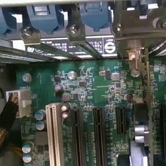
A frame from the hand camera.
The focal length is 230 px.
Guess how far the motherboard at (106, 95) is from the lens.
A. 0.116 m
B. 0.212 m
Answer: B
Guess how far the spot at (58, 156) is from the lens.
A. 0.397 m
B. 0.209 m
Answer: B
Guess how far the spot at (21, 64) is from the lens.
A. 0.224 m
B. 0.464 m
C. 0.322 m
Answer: A
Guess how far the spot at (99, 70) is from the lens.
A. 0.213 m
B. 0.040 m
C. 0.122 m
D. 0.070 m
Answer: A
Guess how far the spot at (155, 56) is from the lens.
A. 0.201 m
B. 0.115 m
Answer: A
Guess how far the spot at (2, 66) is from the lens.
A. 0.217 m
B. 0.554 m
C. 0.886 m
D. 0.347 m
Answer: A
